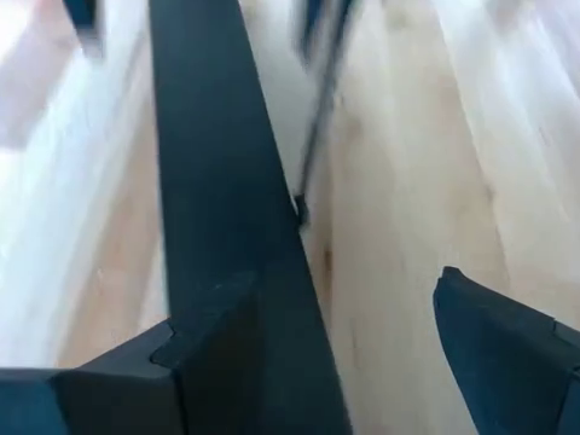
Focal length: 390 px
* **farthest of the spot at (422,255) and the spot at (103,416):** the spot at (422,255)
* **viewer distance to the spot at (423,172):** 9.0 inches
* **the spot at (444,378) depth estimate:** 6.6 inches
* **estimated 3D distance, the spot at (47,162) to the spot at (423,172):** 8.5 inches
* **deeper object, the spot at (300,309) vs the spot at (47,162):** the spot at (47,162)
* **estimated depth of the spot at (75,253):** 7.7 inches
